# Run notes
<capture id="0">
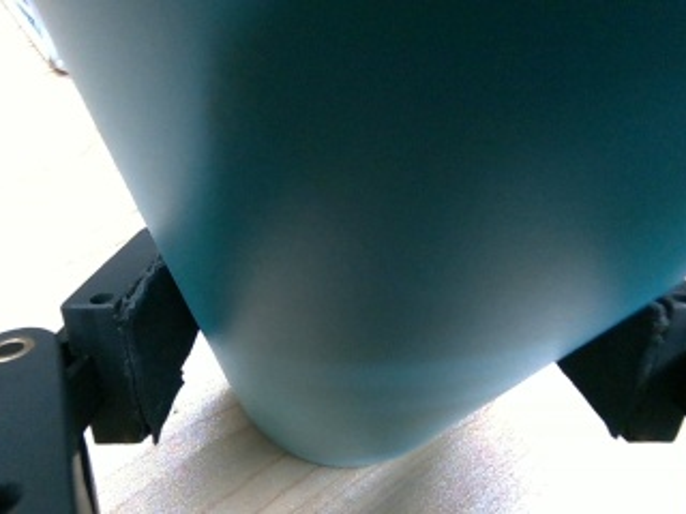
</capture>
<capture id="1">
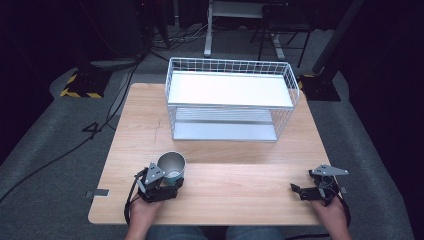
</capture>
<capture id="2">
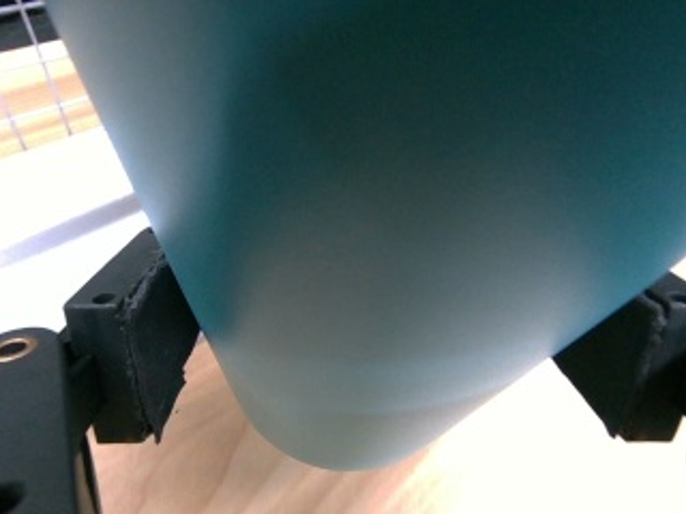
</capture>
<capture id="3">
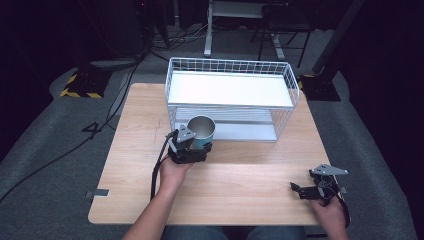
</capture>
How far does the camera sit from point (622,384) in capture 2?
Roughly 0.081 meters

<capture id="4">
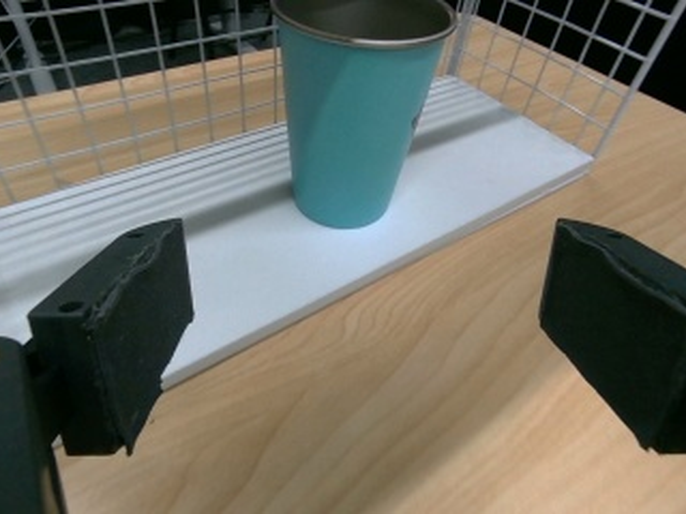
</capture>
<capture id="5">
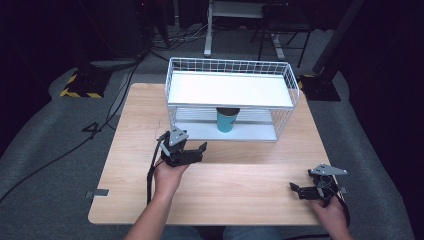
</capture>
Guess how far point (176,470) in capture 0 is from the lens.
Roughly 0.102 meters

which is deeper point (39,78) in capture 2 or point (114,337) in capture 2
Point (39,78) in capture 2

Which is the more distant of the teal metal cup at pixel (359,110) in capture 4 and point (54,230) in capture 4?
Point (54,230) in capture 4

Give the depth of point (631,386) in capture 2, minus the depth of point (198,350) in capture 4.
-0.135 meters

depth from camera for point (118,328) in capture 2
Roughly 0.072 meters

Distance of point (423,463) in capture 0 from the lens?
Roughly 0.109 meters

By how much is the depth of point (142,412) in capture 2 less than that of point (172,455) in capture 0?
0.026 meters

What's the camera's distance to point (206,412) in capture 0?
Roughly 0.110 meters

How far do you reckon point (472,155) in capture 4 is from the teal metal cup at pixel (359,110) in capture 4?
Roughly 0.159 meters

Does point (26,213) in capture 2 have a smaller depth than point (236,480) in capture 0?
No

